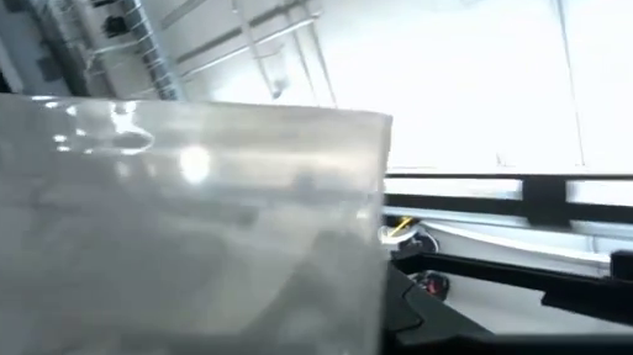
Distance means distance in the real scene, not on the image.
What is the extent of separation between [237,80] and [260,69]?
0.36 m

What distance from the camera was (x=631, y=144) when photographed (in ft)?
5.68

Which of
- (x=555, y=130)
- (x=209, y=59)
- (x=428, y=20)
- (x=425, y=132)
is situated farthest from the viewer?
(x=209, y=59)

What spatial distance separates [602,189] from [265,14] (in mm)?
2411

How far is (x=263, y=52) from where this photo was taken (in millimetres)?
3043

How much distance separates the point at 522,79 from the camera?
192.2 cm

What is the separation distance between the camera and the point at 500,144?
6.895 ft

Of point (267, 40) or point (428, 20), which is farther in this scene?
point (267, 40)

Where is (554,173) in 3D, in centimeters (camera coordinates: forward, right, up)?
(132.7, 77.6, 1.4)

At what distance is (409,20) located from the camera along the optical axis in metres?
2.20

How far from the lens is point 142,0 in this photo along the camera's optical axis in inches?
153.89

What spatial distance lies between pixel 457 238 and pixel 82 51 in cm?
441.9

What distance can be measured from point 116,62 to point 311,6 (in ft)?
8.78

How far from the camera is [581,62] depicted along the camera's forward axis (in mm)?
1745

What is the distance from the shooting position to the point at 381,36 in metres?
2.34

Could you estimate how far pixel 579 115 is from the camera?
71.65 inches

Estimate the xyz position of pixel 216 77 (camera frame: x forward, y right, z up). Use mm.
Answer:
(3566, -904, 905)

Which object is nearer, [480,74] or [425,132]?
[480,74]

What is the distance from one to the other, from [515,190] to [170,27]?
11.489ft

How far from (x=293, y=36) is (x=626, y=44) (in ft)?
6.14

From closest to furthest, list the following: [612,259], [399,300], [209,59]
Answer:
[399,300], [612,259], [209,59]

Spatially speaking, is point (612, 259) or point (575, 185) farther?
point (575, 185)

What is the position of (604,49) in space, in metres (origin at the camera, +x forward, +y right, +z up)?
(1.678, 1.181, 0.526)
